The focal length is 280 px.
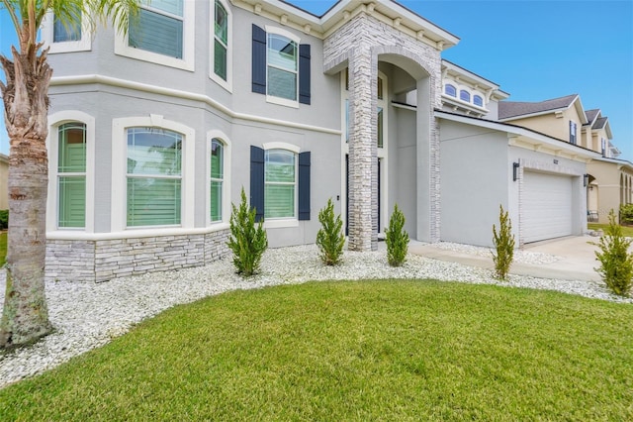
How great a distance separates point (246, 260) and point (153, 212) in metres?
2.52

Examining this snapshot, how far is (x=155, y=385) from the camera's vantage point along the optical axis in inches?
101

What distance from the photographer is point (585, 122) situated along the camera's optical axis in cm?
2023

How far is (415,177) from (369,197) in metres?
3.43

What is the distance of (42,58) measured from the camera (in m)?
3.33

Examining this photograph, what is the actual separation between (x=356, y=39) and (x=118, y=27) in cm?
644

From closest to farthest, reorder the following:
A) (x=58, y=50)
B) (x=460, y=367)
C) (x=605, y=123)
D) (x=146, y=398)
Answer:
(x=146, y=398) < (x=460, y=367) < (x=58, y=50) < (x=605, y=123)

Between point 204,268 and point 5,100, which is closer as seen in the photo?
point 5,100

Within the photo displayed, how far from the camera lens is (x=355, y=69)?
8.98 meters

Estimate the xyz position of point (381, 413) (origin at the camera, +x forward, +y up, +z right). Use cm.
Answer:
(224, -162, 52)

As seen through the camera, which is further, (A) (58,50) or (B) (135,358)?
(A) (58,50)

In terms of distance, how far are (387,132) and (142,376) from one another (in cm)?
1121

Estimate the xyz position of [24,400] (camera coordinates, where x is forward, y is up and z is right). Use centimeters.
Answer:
(238, -161, -249)

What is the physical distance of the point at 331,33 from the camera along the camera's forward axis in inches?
392

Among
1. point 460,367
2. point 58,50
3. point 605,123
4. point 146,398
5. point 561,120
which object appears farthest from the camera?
point 605,123

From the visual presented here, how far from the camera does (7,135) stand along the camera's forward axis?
3236mm

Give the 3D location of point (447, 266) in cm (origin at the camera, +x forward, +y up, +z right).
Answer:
(704, -141, 330)

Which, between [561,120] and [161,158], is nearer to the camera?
[161,158]

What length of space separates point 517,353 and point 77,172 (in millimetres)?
8227

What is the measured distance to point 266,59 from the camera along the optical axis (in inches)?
360

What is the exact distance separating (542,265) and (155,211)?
381 inches

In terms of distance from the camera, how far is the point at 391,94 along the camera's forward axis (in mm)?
11883

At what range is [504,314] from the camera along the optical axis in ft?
13.4
